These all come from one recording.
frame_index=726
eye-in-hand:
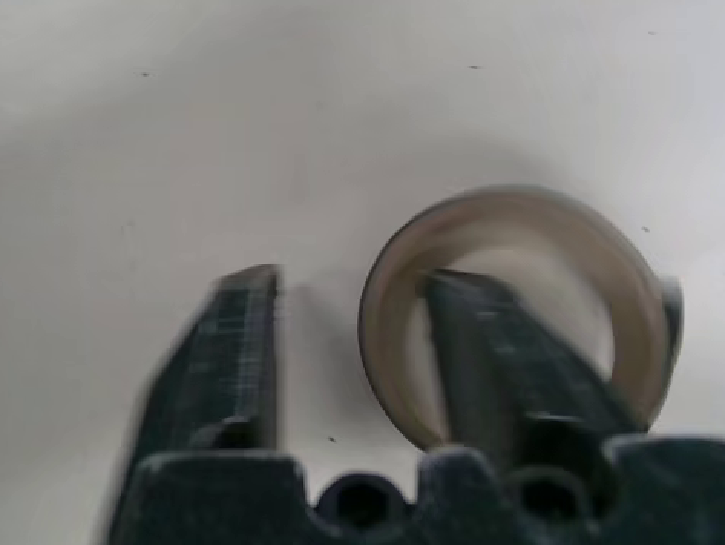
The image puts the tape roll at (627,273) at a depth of 12.1 centimeters.
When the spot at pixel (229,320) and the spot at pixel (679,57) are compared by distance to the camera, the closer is the spot at pixel (229,320).
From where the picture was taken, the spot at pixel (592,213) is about 12.3 centimeters away.
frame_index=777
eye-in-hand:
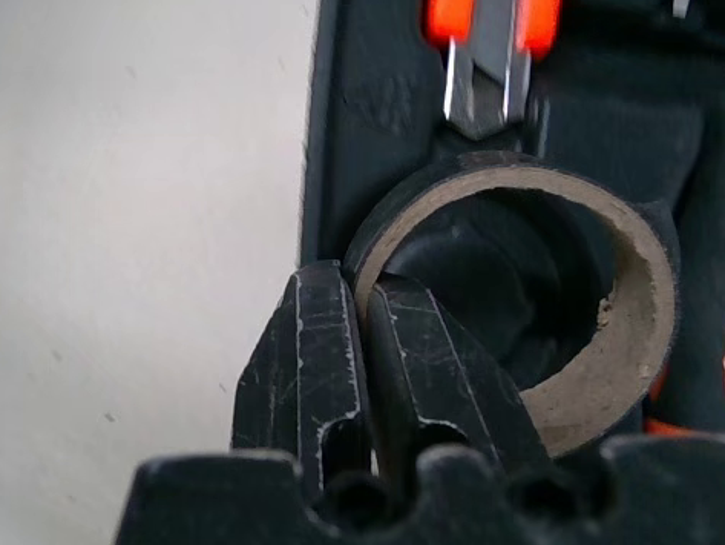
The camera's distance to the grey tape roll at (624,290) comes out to 12.1 centimeters.
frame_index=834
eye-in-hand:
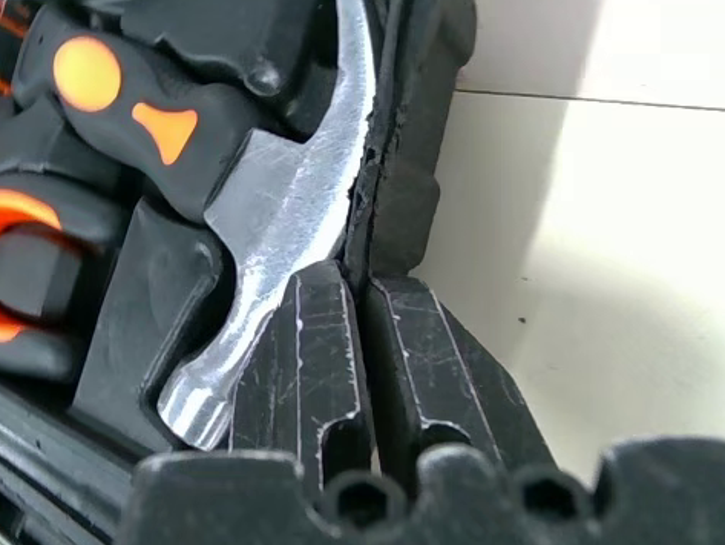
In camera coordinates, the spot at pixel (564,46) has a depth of 13.3 centimeters.
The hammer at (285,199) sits 11.2 centimeters from the camera.
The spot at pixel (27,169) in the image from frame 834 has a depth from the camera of 16.0 centimeters.
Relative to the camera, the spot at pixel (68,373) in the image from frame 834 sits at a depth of 13.5 centimeters.
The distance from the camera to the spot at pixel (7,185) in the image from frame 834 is 15.8 centimeters.
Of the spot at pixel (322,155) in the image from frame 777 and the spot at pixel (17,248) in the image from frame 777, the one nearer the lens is the spot at pixel (322,155) in the image from frame 777.
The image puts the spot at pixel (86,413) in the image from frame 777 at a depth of 14.0 centimeters.
